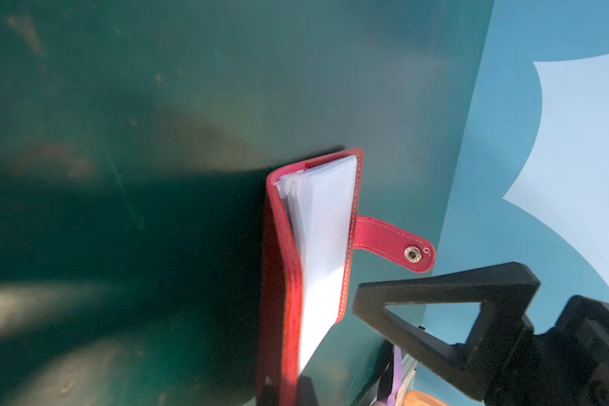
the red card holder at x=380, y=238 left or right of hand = right
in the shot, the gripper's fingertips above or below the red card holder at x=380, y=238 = below
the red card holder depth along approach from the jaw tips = 0.106 metres
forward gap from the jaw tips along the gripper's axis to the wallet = 0.067 metres
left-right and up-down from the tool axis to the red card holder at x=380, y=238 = right 0.055 metres; down 0.037 metres
